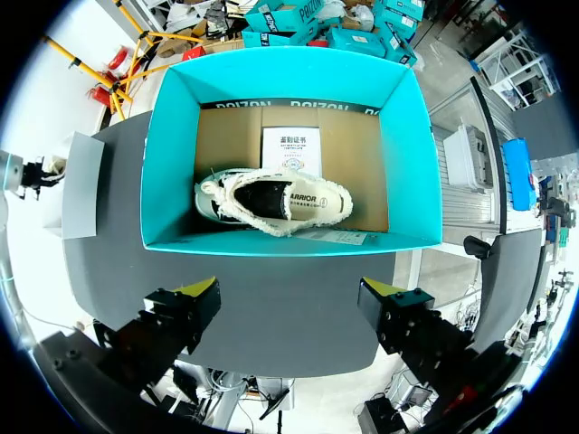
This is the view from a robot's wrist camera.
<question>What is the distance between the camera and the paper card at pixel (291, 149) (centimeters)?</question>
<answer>34.7 cm</answer>
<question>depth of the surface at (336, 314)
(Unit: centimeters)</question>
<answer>35.3 cm</answer>
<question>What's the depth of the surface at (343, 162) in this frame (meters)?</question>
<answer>0.344 m</answer>
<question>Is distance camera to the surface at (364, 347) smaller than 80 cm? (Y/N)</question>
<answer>Y</answer>
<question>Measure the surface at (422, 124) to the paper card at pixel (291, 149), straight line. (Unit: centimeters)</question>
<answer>23.9 cm</answer>
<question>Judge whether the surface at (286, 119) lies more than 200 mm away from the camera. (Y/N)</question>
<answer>Y</answer>
